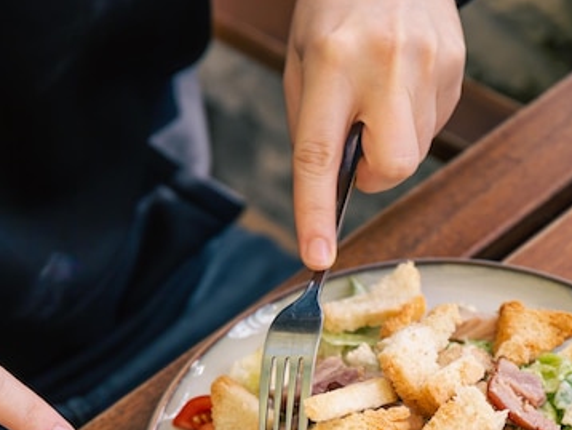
Tell me the distance between the crispy crouton at (x=417, y=355) and the fork at (x=297, y=339). Give it in inches. Digits only.
2.2
Would the crispy crouton at (x=417, y=355) be more than 39 inches from the camera in this shot? True or false?
false
I want to know how far the spot at pixel (x=101, y=19) is from the spot at pixel (x=104, y=253). Give it in inches. Digits only.
5.3
Camera-to-spot at pixel (x=7, y=322) range in inches? Digits only.
36.8
Where along the depth axis is the fork at (x=297, y=339), counting from the camera in inches? Digits only.
29.4
Distance between the spot at pixel (x=90, y=307) and the spot at pixel (x=7, y=322) please
Give it in inches. Digits only.
2.2
Quick one: depth of the spot at pixel (x=104, y=253) in inches? Digits only.
38.1
